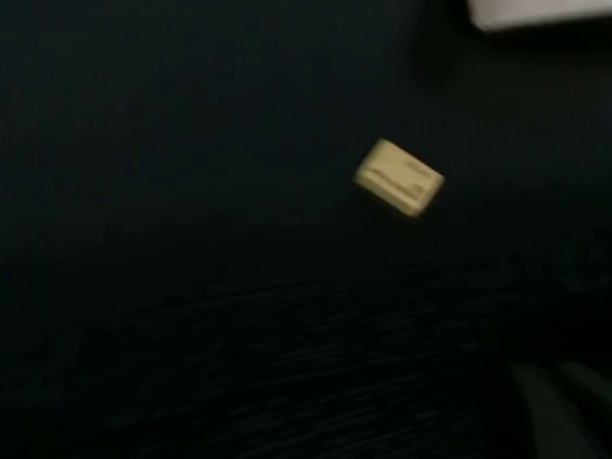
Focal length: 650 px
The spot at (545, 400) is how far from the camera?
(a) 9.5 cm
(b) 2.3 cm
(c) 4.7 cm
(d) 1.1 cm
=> a
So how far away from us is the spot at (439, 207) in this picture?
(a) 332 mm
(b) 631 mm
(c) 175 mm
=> a
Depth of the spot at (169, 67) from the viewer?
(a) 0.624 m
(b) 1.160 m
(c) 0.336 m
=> c
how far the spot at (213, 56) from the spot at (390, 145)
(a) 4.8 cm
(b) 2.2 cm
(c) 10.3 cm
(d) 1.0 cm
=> c
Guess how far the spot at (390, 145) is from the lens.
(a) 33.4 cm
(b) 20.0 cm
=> a
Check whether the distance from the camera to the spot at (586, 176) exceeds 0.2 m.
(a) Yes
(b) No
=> a
